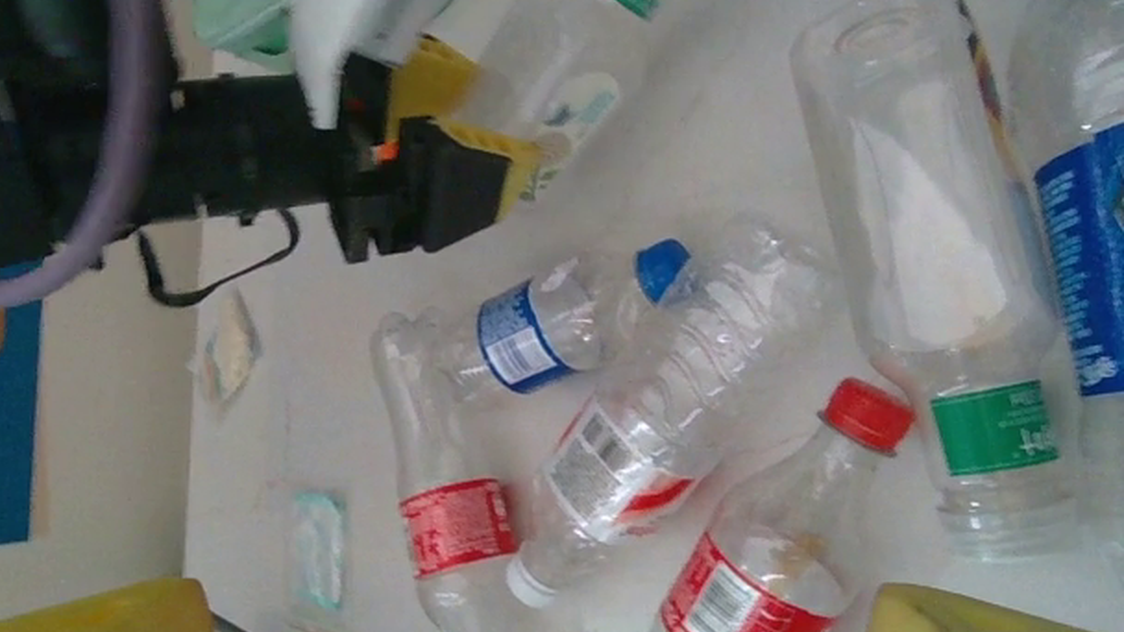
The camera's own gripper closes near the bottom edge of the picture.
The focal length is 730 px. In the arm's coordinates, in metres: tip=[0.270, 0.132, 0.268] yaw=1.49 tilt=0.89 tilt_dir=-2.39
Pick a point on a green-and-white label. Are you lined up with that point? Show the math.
Green-and-white label: pixel (995, 429)
Spot straight below the gripper: (945, 494)
Gap right in the picture ≈ 0.016 m
Gap up in the picture ≈ 0.022 m
Picture right, in the arm's axes = (cos(yaw), sin(yaw)) = (cos(1.49), sin(1.49)) = (0.081, 0.997)
Picture up, in the arm's axes = (-sin(yaw), cos(yaw)) = (-0.997, 0.081)
Move = gap right * picture right + gap up * picture up = 0.016 * (0.081, 0.997) + 0.022 * (-0.997, 0.081) = (-0.021, 0.018) m
New position = tip + move = (0.270, 0.132) + (-0.021, 0.018) = (0.249, 0.150) m
Length of the move = sqrt((-0.021)^2 + 0.018^2) = 0.028 m
Lined up (within 0.02 m)? 0.028 >= 0.02, so no
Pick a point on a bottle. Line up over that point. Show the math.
Bottle: pixel (773, 573)
Spot straight below the gripper: (945, 494)
Gap right in the picture ≈ -0.057 m
Gap up in the picture ≈ -0.033 m
Picture right, in the arm's axes = (cos(yaw), sin(yaw)) = (cos(1.49), sin(1.49)) = (0.081, 0.997)
Picture up, in the arm's axes = (-sin(yaw), cos(yaw)) = (-0.997, 0.081)
Move = gap right * picture right + gap up * picture up = -0.057 * (0.081, 0.997) + (-0.033) * (-0.997, 0.081) = (0.028, -0.060) m
New position = tip + move = (0.270, 0.132) + (0.028, -0.060) = (0.298, 0.072) m
Length of the move = sqrt(0.028^2 + (-0.060)^2) = 0.066 m
Lined up already (within 0.02 m)? 0.066 >= 0.02, so no
